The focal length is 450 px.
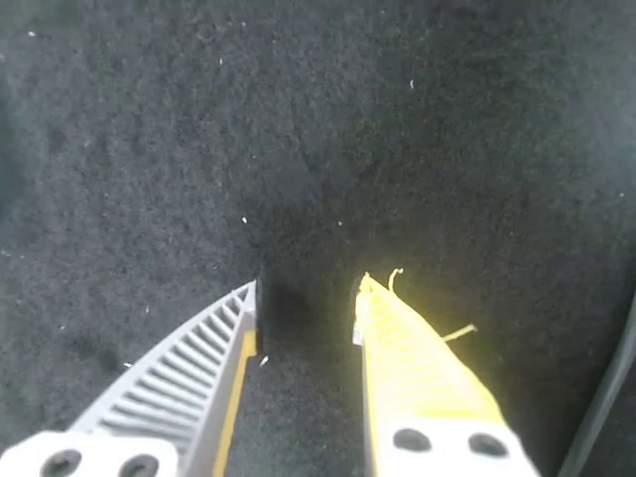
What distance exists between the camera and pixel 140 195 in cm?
12.5

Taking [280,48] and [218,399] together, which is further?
[280,48]

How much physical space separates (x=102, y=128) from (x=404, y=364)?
0.324 feet

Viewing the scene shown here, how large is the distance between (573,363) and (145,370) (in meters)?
0.11

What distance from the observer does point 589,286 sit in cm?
12.7

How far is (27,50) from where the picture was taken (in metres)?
0.12

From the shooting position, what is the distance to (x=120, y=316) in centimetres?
12.6

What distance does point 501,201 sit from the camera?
126 millimetres

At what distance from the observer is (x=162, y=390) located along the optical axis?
0.09 metres

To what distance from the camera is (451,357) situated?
0.09 m

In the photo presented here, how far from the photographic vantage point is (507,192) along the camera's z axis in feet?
0.41

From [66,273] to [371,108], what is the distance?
0.314 feet

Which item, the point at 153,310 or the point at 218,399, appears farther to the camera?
the point at 153,310

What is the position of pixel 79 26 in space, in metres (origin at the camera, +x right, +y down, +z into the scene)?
(-0.061, -0.056, 0.123)

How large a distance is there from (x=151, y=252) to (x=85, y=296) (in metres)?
0.02

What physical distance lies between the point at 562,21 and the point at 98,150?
0.13m

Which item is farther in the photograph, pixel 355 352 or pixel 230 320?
pixel 355 352

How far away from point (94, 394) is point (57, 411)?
1.2cm

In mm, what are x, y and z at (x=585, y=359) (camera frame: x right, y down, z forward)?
(79, 36, 128)

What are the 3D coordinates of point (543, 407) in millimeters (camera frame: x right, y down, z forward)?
(67, 50, 128)

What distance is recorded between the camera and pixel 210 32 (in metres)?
0.12
